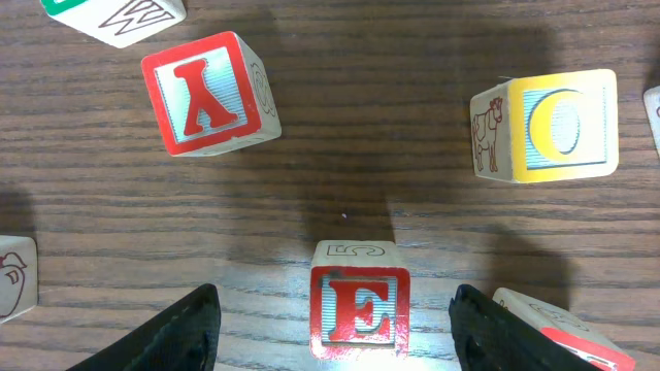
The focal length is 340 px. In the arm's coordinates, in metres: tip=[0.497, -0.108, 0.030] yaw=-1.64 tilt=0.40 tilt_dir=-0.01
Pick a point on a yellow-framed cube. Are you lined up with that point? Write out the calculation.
Yellow-framed cube: at (557, 126)
Going straight down, the gripper lands at: (329, 297)
Offset right in the picture ≈ 0.063 m
Offset up in the picture ≈ 0.050 m
Picture right, in the arm's axes = (cos(yaw), sin(yaw)) = (cos(-1.64), sin(-1.64)) = (-0.069, -0.998)
Picture up, in the arm's axes = (-sin(yaw), cos(yaw)) = (0.998, -0.069)
Move = offset right × picture right + offset up × picture up = 0.063 × (-0.069, -0.998) + 0.050 × (0.998, -0.069) = (0.046, -0.066) m
New position = tip + move = (0.497, -0.108) + (0.046, -0.066) = (0.543, -0.174) m
Length of the move = √(0.046² + (-0.066)²) = 0.080 m
Lined up (within 0.02 m)? 0.080 ≥ 0.02, so no
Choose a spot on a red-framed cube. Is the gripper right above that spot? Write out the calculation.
Red-framed cube: at (206, 93)
Going straight down, the gripper lands at: (329, 297)
Offset right in the picture ≈ -0.036 m
Offset up in the picture ≈ 0.060 m
Picture right, in the arm's axes = (cos(yaw), sin(yaw)) = (cos(-1.64), sin(-1.64)) = (-0.069, -0.998)
Picture up, in the arm's axes = (-sin(yaw), cos(yaw)) = (0.998, -0.069)
Move = offset right × picture right + offset up × picture up = -0.036 × (-0.069, -0.998) + 0.060 × (0.998, -0.069) = (0.062, 0.032) m
New position = tip + move = (0.497, -0.108) + (0.062, 0.032) = (0.559, -0.076) m
Length of the move = √(0.062² + 0.032²) = 0.070 m
Lined up (within 0.02 m)? 0.070 ≥ 0.02, so no
